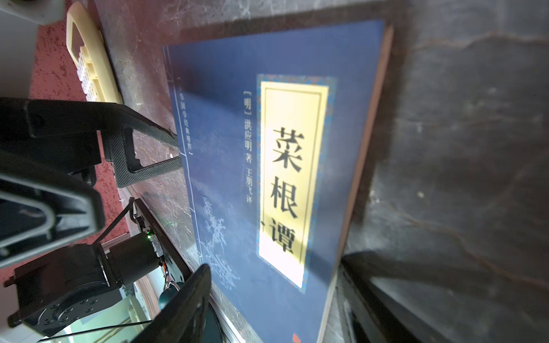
The sideways and vertical offset from the gripper's axis to the close book is 0.0 inches right and 3.0 inches up.
The yellow label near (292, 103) lies roughly 3.0 inches from the fingertips.
From the lens, the close book is about 3.1 inches away.
